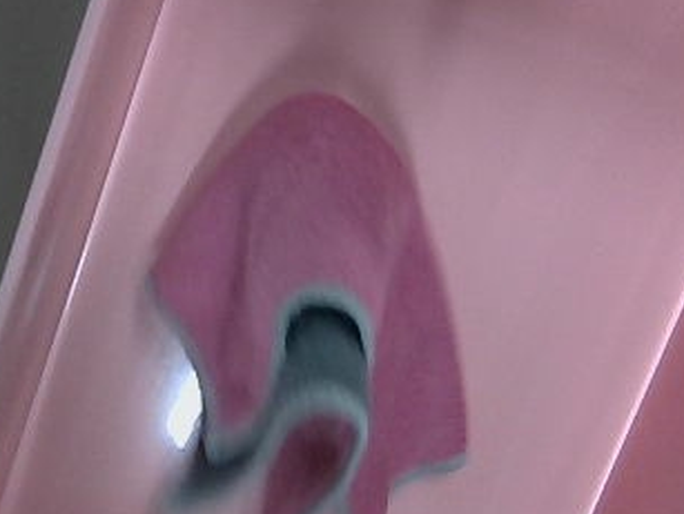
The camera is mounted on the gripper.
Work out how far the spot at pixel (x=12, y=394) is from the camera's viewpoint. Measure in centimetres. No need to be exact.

34 centimeters

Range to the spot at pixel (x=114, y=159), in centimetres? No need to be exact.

36 centimeters

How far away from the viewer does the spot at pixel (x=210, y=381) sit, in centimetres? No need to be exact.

37 centimeters

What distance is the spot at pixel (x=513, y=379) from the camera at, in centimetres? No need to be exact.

40 centimeters

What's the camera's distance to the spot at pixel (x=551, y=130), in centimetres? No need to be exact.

38 centimeters

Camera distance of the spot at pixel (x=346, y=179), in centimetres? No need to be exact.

36 centimeters

